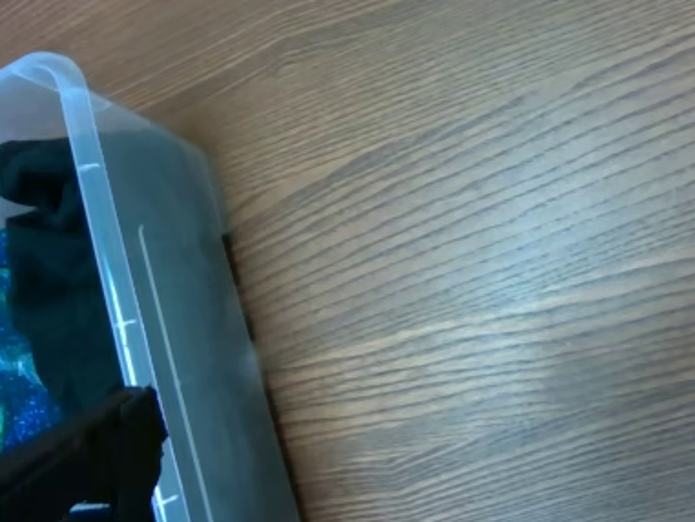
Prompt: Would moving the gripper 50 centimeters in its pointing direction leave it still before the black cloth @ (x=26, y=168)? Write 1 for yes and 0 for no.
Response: 0

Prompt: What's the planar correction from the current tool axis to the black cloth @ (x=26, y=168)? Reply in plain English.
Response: Go 23.6 centimeters to the left and 5.0 centimeters down.

